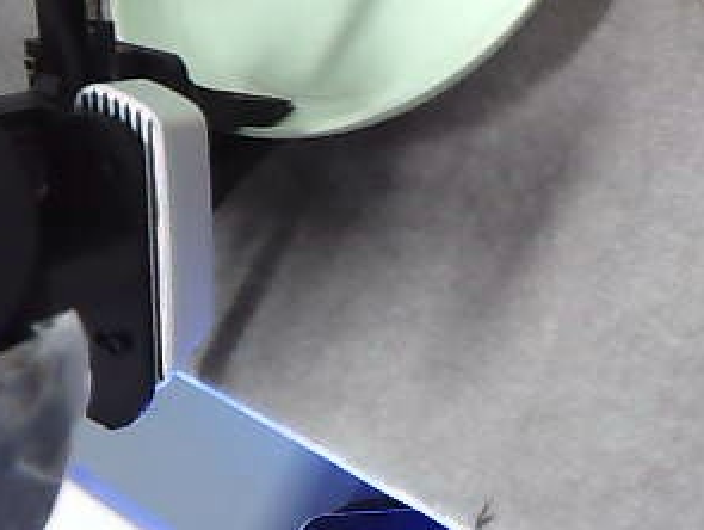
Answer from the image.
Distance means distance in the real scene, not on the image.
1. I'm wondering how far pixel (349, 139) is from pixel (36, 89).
13.5 cm
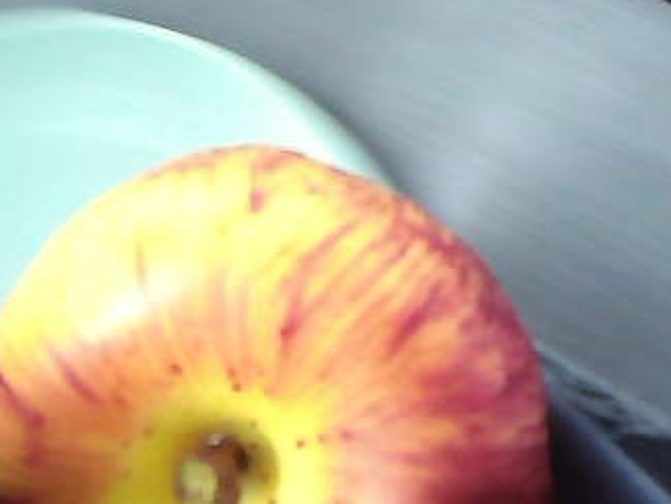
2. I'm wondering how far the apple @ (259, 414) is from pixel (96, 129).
20.1 cm
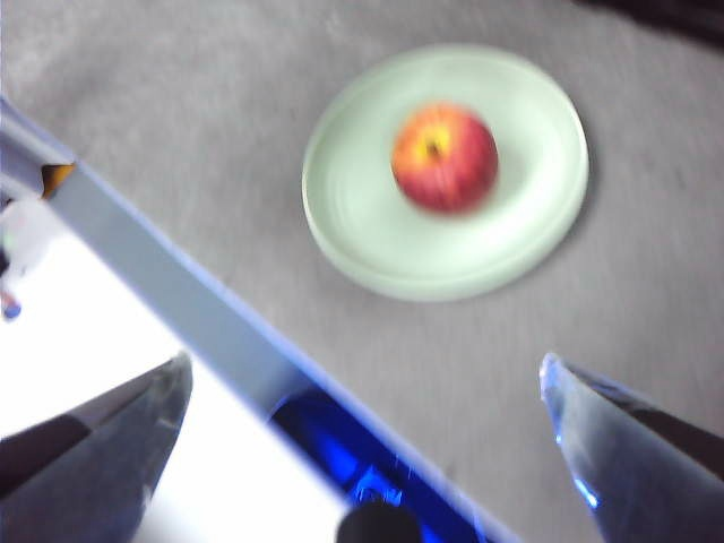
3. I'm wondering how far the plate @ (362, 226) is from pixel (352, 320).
7.3 cm
